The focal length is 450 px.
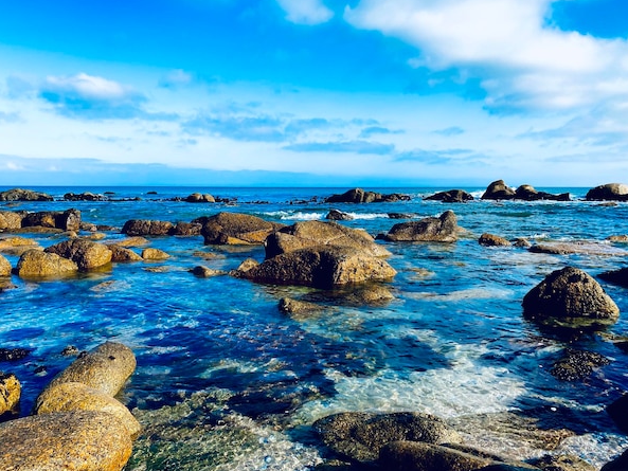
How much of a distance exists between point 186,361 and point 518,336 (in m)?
7.27

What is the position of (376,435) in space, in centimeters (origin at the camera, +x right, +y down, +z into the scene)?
(83, 268, 606)

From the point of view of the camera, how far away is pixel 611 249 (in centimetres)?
2396

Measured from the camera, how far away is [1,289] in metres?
14.4

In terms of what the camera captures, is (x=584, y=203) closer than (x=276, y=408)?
No

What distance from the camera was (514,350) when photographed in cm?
944

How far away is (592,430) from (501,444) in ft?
4.86

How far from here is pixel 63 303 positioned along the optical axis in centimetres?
1301

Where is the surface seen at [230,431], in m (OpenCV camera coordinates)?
(-1.16, 2.72, 6.28)

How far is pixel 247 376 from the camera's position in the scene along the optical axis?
805 centimetres

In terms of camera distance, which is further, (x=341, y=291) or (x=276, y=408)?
(x=341, y=291)

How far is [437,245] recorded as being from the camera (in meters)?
25.8

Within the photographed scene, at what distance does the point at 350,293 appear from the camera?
14.2 meters

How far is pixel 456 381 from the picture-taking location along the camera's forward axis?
7953 millimetres

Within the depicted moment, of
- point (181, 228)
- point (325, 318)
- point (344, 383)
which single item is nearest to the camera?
point (344, 383)

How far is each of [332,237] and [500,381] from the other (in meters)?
13.0

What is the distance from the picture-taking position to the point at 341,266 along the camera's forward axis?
15366mm

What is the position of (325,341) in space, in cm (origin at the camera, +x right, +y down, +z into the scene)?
(25, 231, 984)

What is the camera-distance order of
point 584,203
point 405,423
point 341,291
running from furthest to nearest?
1. point 584,203
2. point 341,291
3. point 405,423

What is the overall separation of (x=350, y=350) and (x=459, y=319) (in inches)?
147

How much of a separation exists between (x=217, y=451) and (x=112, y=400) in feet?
5.84

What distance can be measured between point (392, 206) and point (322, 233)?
147 feet

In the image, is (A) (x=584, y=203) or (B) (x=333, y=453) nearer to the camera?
(B) (x=333, y=453)
